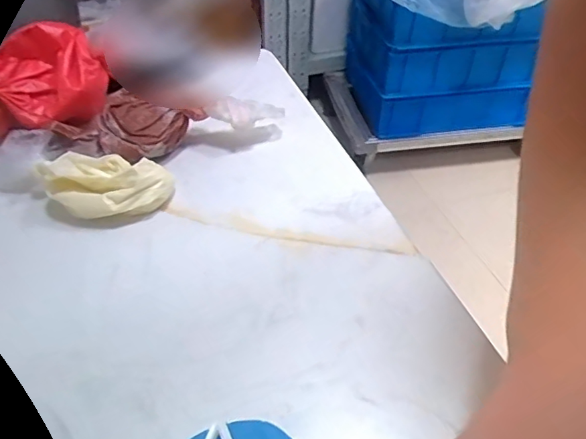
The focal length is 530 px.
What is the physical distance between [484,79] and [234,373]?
157.7 centimetres

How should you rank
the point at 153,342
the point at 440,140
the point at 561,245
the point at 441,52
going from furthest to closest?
the point at 440,140 > the point at 441,52 > the point at 153,342 > the point at 561,245

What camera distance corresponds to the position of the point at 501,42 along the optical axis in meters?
1.540

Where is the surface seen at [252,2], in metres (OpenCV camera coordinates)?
(-0.133, -0.708, 1.735)

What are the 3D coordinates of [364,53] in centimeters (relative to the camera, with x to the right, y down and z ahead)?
(22.3, -51.6, 165.6)

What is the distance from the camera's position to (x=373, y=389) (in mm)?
292

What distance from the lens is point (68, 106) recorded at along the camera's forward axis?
447mm

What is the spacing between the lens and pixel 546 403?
0.195m

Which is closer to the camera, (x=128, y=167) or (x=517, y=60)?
(x=128, y=167)

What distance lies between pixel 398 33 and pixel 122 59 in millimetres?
1004

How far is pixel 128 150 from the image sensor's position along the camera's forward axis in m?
0.419

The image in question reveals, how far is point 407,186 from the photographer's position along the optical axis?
1.749 metres

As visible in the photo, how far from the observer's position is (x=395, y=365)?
0.989ft

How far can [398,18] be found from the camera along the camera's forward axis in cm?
146.9

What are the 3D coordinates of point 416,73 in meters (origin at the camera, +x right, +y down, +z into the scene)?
(0.367, -0.436, 1.587)

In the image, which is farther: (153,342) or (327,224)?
(327,224)

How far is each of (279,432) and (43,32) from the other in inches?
14.91

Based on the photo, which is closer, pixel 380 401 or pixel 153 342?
pixel 380 401

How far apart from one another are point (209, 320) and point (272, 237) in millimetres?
81

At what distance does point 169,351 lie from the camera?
31.2cm

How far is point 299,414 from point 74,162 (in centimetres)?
23.5

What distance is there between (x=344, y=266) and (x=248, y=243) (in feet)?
0.228

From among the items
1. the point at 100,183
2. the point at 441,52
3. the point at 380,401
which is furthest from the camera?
the point at 441,52
